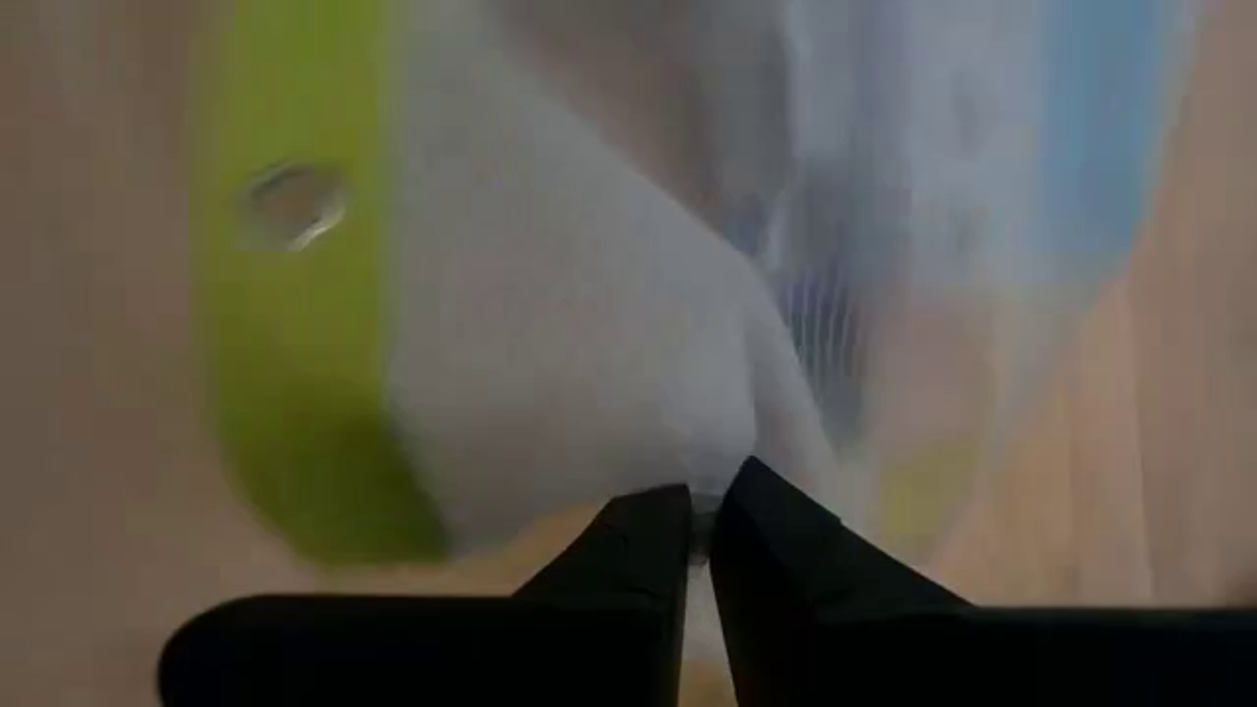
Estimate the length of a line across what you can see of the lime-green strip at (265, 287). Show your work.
Real size: about 3.9 cm
Edges: (200, 295), (383, 275)
Size in pixels = sqrt((383 - 200)^2 + (295 - 275)^2) = 184 px
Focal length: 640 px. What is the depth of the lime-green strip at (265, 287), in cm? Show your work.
Depth = focal length * real size / size in pixels = 640 * 3.9 / 184 = 13.6 cm
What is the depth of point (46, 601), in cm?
13.6
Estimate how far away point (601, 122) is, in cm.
16.5
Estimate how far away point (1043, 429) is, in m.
0.249
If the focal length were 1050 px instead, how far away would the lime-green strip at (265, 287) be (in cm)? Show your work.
Depth = focal length * real size / size in pixels = 1050 * 3.9 / 184 = 22.3 cm
